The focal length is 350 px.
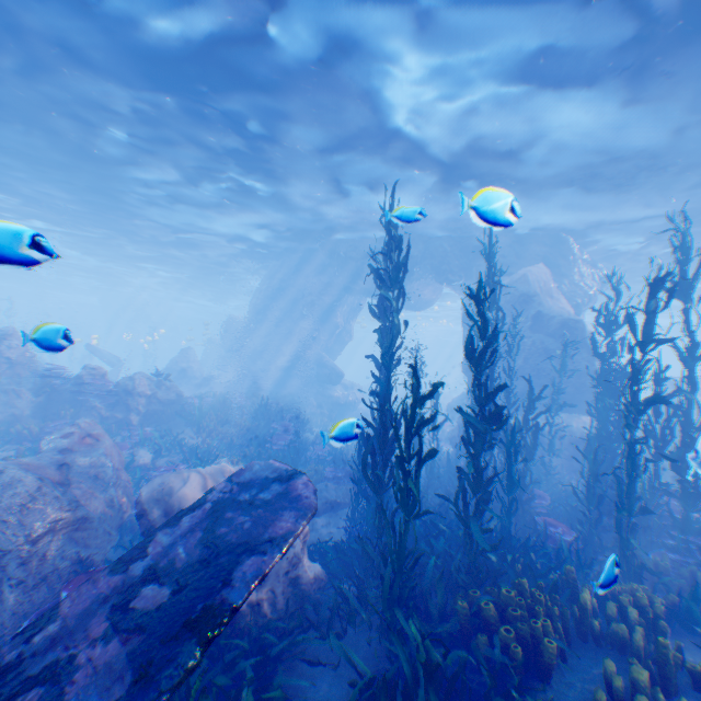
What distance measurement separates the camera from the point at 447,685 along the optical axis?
401 cm

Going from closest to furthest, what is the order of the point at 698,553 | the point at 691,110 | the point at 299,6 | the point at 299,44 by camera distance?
the point at 698,553
the point at 299,6
the point at 299,44
the point at 691,110

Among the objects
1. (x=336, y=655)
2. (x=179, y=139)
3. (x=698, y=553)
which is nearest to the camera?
(x=336, y=655)

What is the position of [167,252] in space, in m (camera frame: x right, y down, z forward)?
(-15.45, -8.26, 29.52)

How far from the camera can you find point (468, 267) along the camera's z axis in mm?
20734

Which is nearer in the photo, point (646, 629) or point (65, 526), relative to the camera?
point (646, 629)

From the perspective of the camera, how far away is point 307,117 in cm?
1202

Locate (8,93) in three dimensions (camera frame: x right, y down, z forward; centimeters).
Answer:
(-1192, -894, 1220)

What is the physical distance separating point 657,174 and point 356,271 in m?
15.6

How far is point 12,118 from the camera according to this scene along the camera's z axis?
13.6m

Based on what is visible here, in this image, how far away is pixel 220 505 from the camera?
496 cm

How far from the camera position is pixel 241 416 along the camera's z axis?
17.5 metres

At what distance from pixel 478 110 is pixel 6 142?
19.6 meters

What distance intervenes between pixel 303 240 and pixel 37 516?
20703mm

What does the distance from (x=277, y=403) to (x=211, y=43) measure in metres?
15.2

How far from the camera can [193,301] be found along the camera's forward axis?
54812 mm

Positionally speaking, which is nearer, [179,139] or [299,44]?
[299,44]

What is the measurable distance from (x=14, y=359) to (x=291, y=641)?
16394mm

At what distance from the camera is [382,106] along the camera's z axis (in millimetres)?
11203

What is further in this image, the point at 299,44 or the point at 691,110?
the point at 691,110

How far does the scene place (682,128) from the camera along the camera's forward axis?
1095 centimetres

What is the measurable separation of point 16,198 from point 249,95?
64.6 feet

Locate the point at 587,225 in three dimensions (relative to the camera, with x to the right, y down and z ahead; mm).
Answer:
(12041, -6368, 17797)
